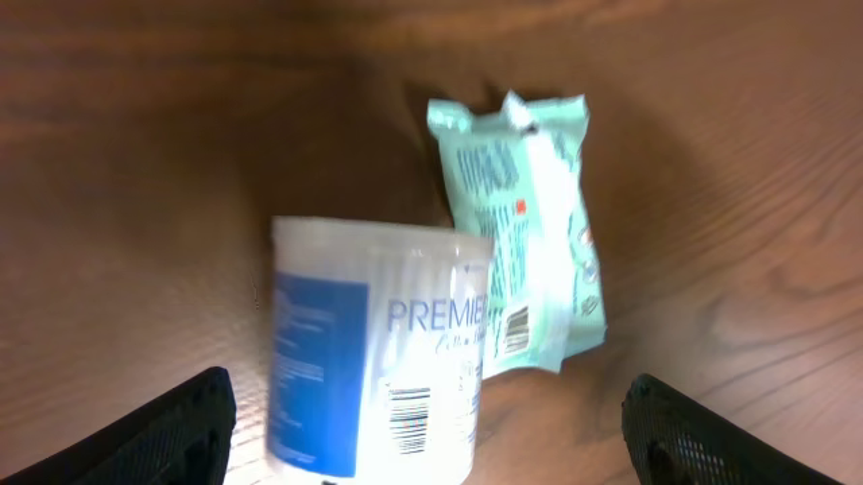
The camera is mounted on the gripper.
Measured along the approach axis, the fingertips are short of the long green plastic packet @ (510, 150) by eleven centimetres.
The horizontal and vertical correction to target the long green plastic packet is three centimetres to the right and three centimetres up.
